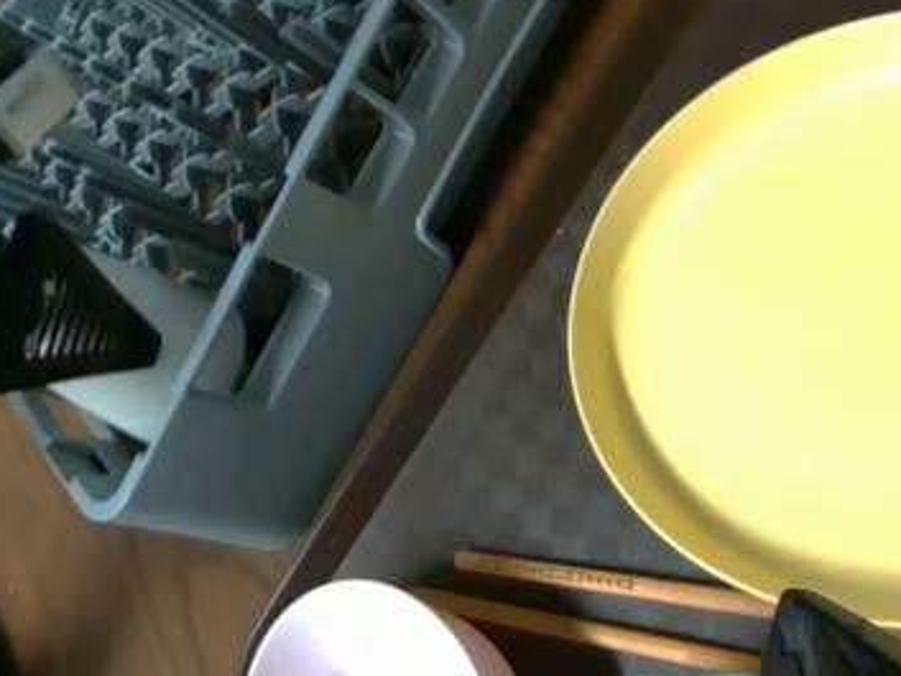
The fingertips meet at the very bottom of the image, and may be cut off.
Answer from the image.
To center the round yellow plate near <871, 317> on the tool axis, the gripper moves 163 mm to the right and 24 mm down.
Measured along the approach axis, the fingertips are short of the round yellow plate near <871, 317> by 167 mm.
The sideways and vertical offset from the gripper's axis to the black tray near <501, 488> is 61 mm to the right and 114 mm down.
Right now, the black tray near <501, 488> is 244 mm from the gripper tips.
